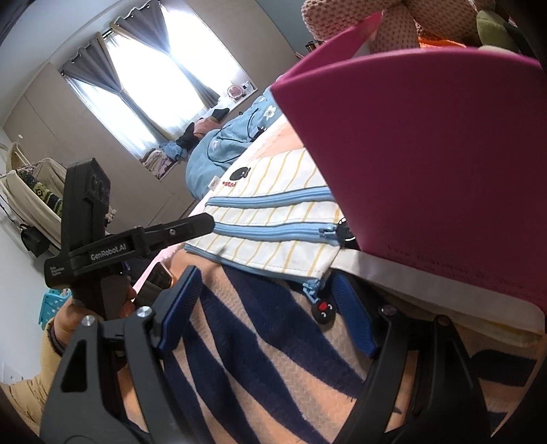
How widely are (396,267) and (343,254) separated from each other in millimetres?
32

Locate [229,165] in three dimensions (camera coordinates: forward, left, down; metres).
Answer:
(0.663, 0.114, -0.159)

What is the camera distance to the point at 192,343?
5.71 inches

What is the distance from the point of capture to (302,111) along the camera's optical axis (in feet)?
0.168

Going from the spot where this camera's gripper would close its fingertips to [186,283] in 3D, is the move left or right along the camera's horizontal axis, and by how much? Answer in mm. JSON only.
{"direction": "left", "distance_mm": 41}

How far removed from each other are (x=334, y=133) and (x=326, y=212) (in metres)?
0.086

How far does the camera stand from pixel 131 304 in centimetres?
16.8

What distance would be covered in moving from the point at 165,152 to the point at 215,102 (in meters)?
0.811

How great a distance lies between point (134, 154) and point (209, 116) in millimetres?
830

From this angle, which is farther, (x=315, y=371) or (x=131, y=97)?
(x=131, y=97)

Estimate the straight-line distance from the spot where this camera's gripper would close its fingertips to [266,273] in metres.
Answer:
0.013

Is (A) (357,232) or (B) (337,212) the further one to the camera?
(B) (337,212)

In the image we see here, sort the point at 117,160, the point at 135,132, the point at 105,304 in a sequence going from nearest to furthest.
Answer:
the point at 105,304 < the point at 117,160 < the point at 135,132

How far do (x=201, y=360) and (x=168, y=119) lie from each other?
91.37 inches

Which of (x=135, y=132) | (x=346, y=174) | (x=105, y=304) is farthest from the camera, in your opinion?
(x=135, y=132)

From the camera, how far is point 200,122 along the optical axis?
1.847 m

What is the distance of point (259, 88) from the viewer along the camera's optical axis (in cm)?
205.9

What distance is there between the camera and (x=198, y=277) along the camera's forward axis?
114 mm

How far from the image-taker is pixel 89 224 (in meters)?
0.131

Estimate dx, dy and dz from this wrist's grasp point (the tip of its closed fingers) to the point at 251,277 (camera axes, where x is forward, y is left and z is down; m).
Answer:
(0.026, 0.011, 0.011)

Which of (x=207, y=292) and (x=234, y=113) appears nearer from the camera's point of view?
(x=207, y=292)

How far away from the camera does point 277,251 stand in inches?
5.62

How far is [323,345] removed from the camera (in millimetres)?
94

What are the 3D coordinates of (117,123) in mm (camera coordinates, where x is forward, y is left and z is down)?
(1614, 1514, -928)

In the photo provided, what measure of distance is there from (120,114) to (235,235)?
2.279 meters

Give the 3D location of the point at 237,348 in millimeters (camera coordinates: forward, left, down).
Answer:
(121, 18, 91)

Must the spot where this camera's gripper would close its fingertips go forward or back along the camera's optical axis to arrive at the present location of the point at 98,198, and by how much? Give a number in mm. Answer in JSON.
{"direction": "forward", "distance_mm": 29}
